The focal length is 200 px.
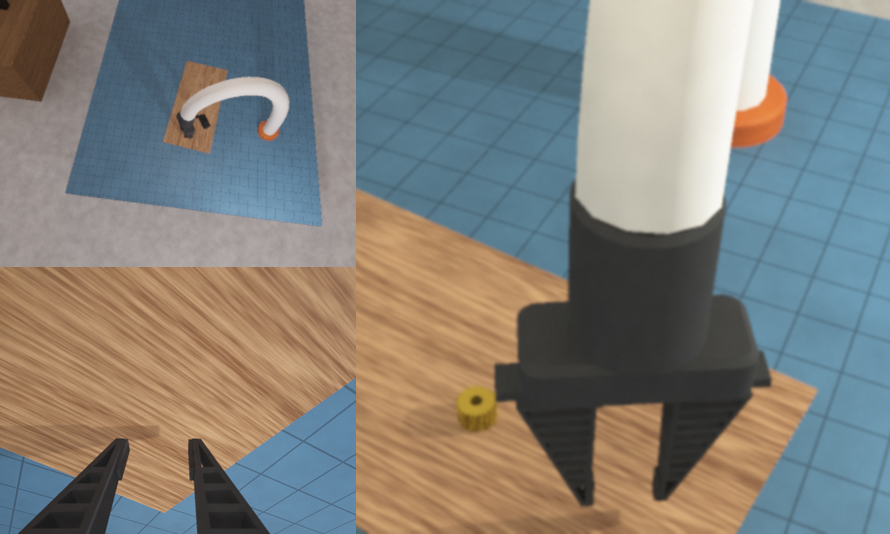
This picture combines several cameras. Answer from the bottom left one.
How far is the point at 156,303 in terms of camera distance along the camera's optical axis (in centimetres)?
7.7

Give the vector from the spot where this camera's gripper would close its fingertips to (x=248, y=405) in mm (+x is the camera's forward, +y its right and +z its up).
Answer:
(1, 47, 20)

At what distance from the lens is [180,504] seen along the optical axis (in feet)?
0.53

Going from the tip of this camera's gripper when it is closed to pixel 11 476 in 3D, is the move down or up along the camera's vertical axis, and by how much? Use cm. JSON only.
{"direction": "down", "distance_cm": 3.4}

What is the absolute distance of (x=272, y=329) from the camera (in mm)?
81

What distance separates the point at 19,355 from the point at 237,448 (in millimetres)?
123

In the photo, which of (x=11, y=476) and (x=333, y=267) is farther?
(x=11, y=476)

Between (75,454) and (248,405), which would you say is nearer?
(248,405)

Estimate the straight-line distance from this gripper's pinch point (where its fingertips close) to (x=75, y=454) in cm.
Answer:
6.3

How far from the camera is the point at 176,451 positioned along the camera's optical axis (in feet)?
0.40

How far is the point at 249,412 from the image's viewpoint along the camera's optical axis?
0.343 feet

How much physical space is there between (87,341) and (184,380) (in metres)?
0.05

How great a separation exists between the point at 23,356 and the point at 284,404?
0.13m

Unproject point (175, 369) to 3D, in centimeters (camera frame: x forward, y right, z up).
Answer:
(9.2, -0.1, 1.5)

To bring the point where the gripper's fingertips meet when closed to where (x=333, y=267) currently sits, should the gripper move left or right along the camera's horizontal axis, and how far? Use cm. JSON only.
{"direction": "right", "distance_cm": 6.5}

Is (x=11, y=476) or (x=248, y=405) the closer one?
(x=248, y=405)

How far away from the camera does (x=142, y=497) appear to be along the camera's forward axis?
152 millimetres

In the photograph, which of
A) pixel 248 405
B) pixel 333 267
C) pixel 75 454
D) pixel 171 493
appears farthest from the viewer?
pixel 171 493

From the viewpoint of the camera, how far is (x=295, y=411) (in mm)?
104

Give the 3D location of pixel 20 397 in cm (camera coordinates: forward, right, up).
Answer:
(10.3, -8.3, 0.1)

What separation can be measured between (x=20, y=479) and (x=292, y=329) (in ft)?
0.65

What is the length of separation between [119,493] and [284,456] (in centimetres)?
12.1

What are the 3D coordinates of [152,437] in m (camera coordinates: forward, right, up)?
(0.116, -0.015, -0.022)

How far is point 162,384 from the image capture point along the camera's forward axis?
3.80 inches

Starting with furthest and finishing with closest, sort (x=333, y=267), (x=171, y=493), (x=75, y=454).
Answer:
(x=171, y=493) > (x=75, y=454) > (x=333, y=267)

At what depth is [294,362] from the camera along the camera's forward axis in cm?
8.9

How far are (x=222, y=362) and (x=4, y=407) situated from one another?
11.8 cm
